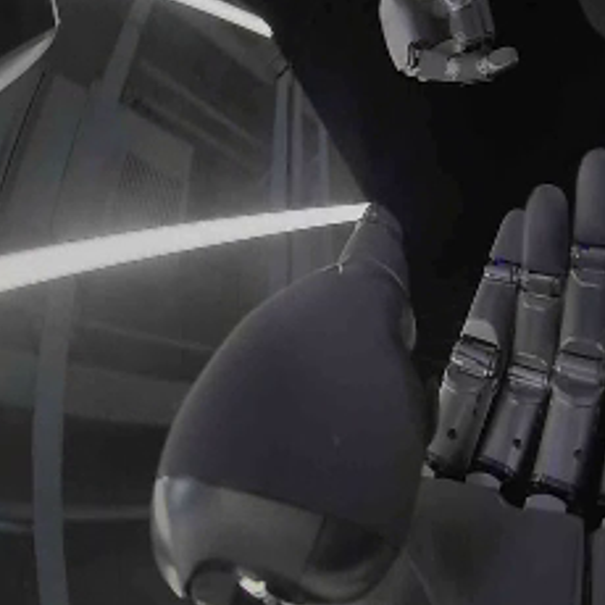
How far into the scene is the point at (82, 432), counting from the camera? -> 202.3 cm or so.
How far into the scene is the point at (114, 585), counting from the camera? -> 196.2 cm or so.
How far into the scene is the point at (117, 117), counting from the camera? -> 270.3 cm or so.
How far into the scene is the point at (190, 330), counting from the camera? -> 263.0 cm or so.
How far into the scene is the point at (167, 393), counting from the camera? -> 219.0 cm or so.
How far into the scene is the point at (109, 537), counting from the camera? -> 203.3 cm or so.
